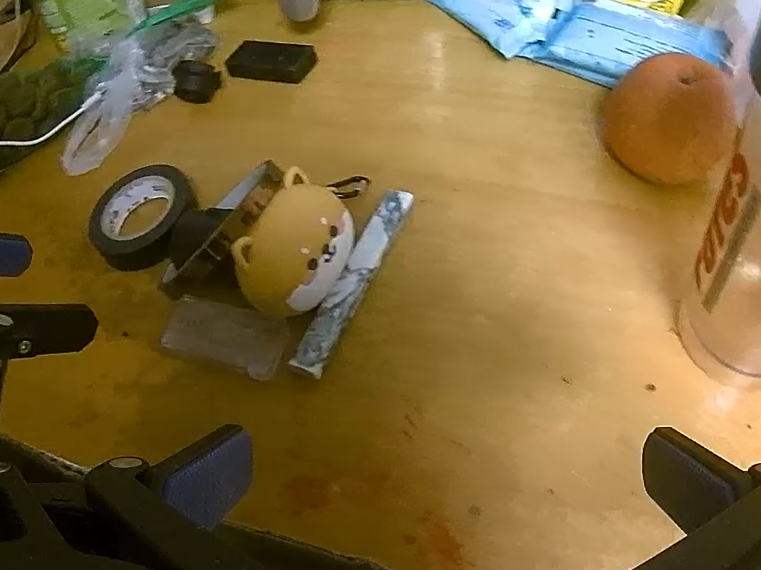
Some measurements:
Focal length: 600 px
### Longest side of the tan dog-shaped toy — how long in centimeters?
Somewhere around 6.8 cm.

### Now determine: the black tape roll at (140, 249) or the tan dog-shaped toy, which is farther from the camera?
The black tape roll, I'd say.

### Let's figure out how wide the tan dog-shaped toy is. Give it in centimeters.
Something like 4.8 cm.

